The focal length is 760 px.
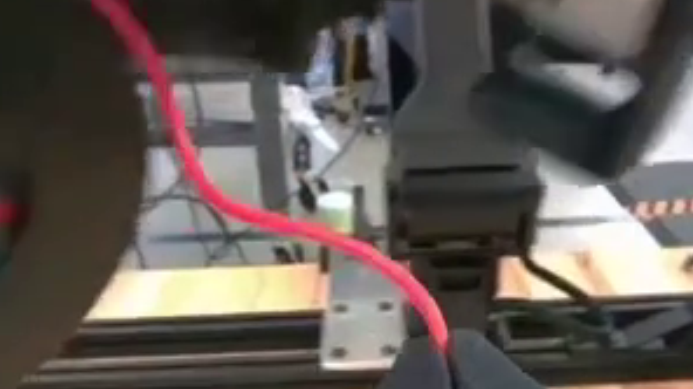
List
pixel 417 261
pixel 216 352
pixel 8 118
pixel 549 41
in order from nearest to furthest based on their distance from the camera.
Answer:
pixel 8 118, pixel 549 41, pixel 417 261, pixel 216 352

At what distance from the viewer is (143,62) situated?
115 millimetres

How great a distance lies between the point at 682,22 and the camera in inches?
4.12

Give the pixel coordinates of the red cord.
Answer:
[237,216]

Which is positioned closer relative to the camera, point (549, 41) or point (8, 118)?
point (8, 118)

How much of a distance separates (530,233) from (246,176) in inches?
72.89

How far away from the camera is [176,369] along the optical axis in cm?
46.2

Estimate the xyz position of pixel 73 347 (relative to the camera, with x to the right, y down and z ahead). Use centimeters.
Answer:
(-17.4, 9.9, 48.7)

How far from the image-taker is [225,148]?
217.1cm

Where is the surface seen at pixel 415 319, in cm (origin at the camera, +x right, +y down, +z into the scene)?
(4.3, 7.9, 47.0)

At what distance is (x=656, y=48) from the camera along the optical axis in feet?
0.351

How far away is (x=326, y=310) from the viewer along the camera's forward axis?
1.626 ft

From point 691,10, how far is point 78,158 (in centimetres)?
8.8

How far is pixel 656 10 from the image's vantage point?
0.343 ft

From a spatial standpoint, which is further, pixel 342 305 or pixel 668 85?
pixel 342 305

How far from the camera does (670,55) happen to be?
0.108 metres

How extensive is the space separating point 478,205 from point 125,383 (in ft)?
0.769

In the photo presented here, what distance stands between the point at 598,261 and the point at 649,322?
0.472 ft
